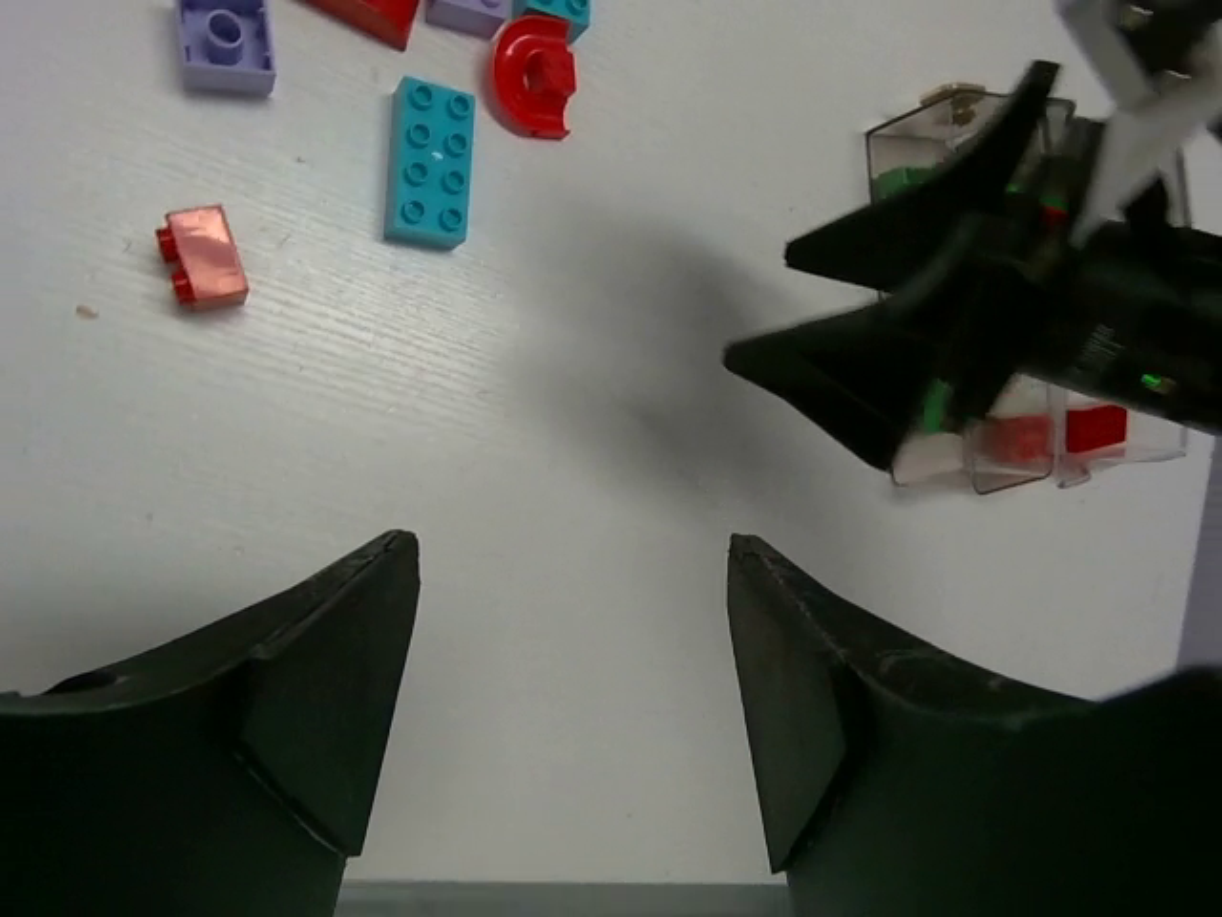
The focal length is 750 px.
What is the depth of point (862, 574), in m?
0.472
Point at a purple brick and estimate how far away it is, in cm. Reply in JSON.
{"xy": [226, 42], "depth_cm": 28.4}
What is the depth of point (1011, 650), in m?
0.550
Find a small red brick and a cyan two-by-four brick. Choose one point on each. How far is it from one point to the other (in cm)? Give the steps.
Small red brick: pixel (201, 258), depth ~ 26.6 cm
Cyan two-by-four brick: pixel (434, 161), depth ~ 31.6 cm
Offset in the image plane ~ 9.1 cm
Depth offset = 31.6 - 26.6 = 5.0 cm
Straight-line distance = sqrt(offset in the image plane**2 + depth offset**2) = sqrt(9.1**2 + 5.0**2) = 10.4 cm
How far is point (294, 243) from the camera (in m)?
0.309
